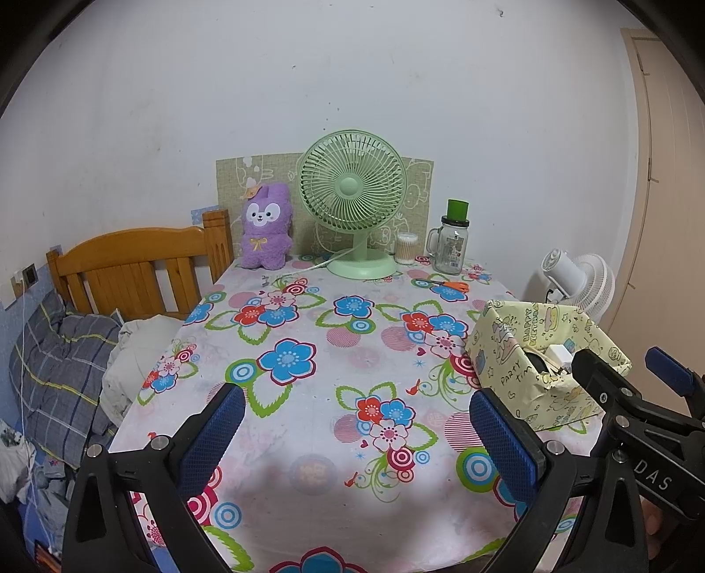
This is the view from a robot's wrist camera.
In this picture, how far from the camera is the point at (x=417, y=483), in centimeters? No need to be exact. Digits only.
22

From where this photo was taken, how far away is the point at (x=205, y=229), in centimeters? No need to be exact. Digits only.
64

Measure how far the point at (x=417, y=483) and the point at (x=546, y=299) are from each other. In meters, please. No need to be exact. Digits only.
0.78

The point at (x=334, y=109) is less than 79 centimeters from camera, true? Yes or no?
yes

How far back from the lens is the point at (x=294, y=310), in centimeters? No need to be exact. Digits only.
49

